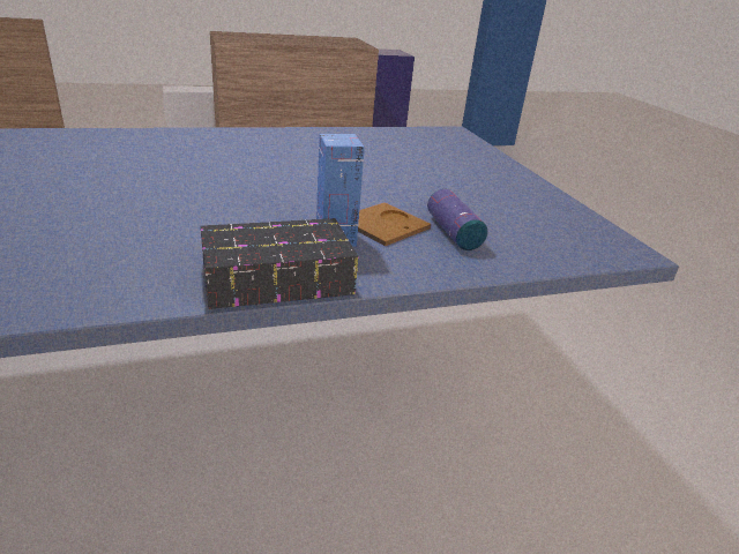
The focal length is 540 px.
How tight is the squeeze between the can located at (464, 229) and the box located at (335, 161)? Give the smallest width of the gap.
0.146 m
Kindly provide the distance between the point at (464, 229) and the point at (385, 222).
0.141 m
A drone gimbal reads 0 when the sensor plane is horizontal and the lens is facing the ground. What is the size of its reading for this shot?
59 deg
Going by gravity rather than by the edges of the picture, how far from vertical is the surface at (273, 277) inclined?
0 deg
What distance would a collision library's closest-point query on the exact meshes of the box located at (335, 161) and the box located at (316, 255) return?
0.020 m
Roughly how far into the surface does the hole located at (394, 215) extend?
0.006 m
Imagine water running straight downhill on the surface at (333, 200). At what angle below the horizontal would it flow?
90 deg
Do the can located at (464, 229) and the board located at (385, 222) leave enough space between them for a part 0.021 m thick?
no
